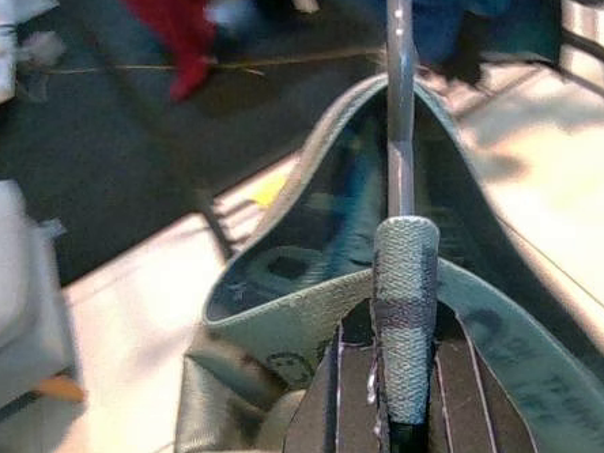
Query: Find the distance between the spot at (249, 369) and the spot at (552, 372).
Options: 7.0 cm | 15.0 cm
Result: 7.0 cm
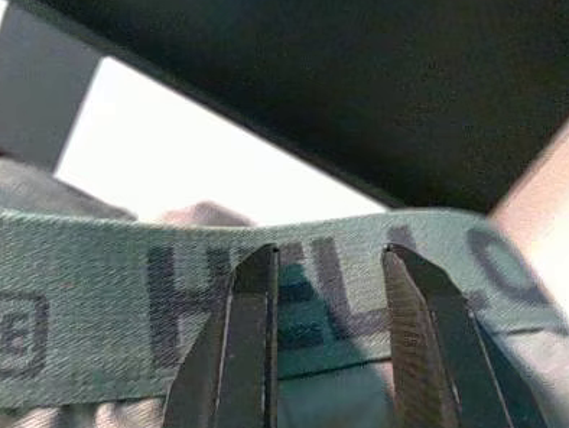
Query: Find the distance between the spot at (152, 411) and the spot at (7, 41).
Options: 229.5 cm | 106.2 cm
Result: 106.2 cm
